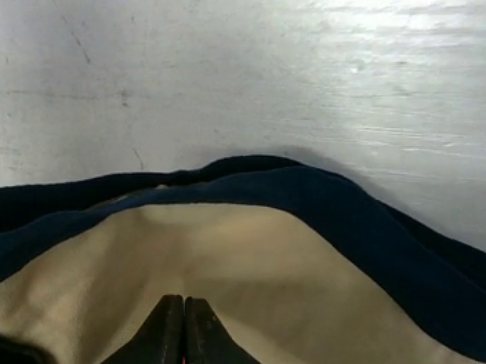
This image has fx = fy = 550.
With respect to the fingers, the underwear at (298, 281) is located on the right.
